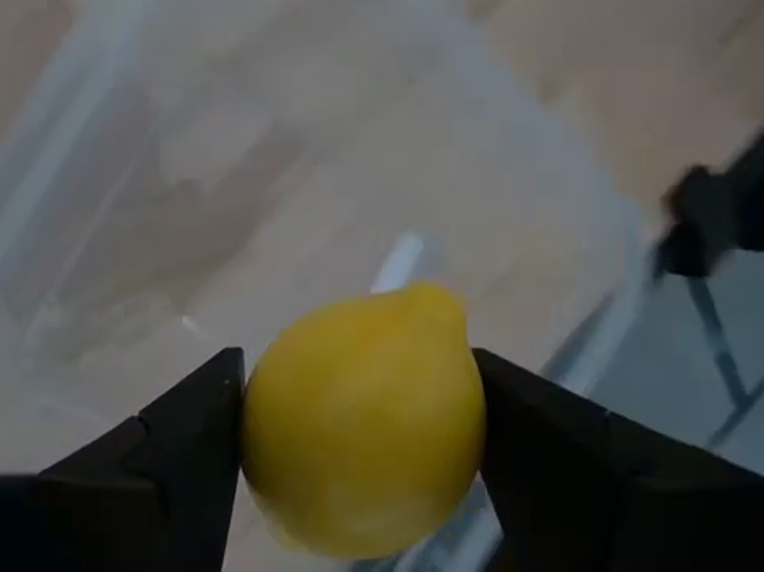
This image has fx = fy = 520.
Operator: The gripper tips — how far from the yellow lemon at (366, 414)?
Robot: Approx. 26 mm.
